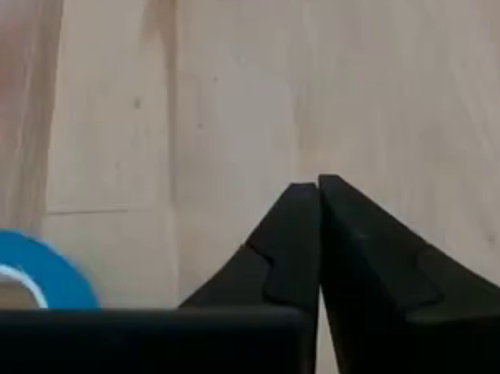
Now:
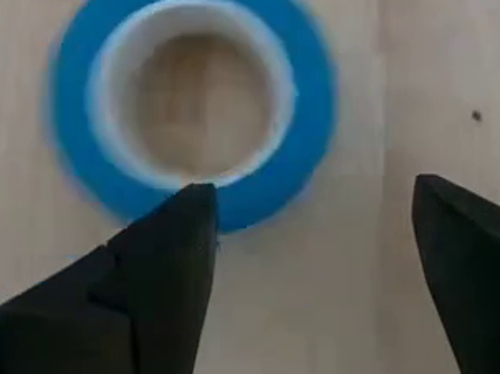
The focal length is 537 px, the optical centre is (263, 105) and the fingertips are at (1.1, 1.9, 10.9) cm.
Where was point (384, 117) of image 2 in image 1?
[176, 250]
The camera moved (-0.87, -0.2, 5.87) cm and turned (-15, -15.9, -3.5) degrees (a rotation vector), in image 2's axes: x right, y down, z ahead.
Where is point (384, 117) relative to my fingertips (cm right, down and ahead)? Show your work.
Same point in image 1: (176, 250)
Lens distortion: small
With the camera's turn undone = (176, 250) rotated by (15, 15.9, 3.5) degrees = (323, 104)
Shift in x = 323 - 384 = -61 px
Pixels from centre = 323 - 263 = 60 px
Depth = (focal length * move right - pixels from centre * move ahead) / shift = (537 * (-0.87) - 60 * 5.87) / (-61) = (-467.19 - 352.2) / (-61) = -819.39 / (-61) = 13.4 cm
Right of the camera = (x - centre x) * depth / focal length = (384 - 263) * 13.4 / 537 = 3.0 cm
Down from the camera = (y - centre y) * depth / focal length = (117 - 105) * 13.4 / 537 = 0.3 cm
From the fingertips = (right, down, depth) - fingertips = (3.0, 0.3, 13.4) - (1.1, 1.9, 10.9) = (1.9, -1.6, 2.5) cm
Would the fingertips close on that exact spot? no
